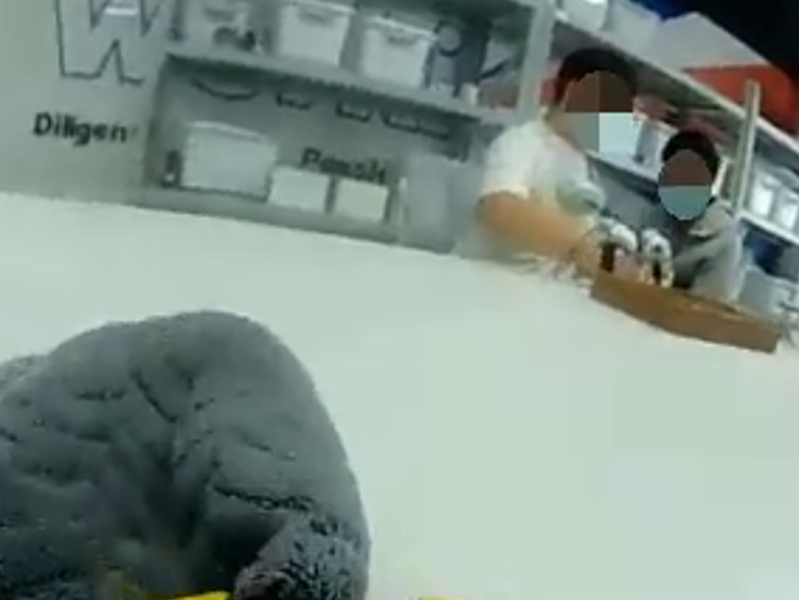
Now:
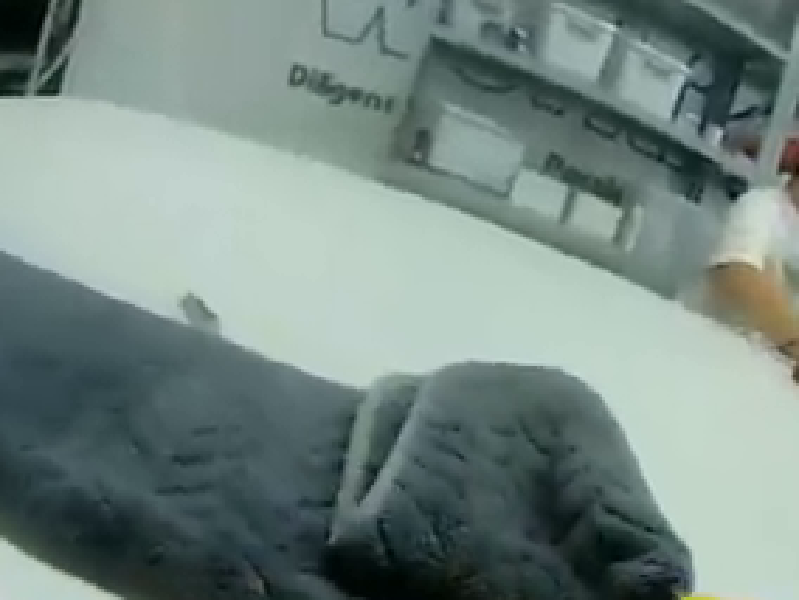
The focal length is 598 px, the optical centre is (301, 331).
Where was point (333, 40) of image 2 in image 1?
[72, 79]
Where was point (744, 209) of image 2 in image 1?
[500, 147]
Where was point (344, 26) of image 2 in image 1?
[82, 63]
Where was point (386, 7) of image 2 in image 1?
[122, 36]
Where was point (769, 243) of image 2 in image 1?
[533, 173]
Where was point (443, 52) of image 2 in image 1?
[180, 68]
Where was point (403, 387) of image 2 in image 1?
[9, 373]
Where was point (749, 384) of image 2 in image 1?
[541, 312]
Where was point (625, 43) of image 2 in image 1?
[364, 22]
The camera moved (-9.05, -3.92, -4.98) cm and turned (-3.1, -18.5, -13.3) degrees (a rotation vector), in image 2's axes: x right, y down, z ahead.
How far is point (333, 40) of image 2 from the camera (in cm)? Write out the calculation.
Same point in image 1: (72, 79)
Lens distortion: too large to triangulate
Depth ≈ 260.2 cm
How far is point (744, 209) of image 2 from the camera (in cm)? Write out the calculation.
Same point in image 1: (500, 147)
Lens distortion: too large to triangulate
Depth ≈ 114.1 cm
